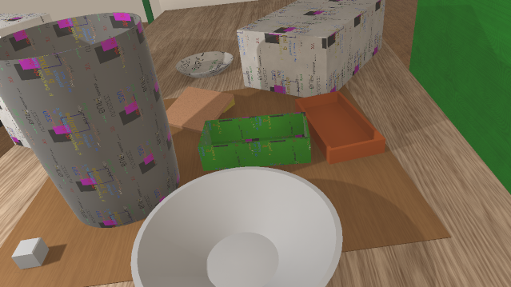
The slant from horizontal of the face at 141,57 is 90°.
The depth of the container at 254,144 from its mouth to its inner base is 3 centimeters.
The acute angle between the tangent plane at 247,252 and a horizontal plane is 0°.
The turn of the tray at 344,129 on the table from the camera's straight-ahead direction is 7°.
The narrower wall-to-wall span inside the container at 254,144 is 6 centimeters.
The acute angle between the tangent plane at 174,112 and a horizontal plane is 15°.
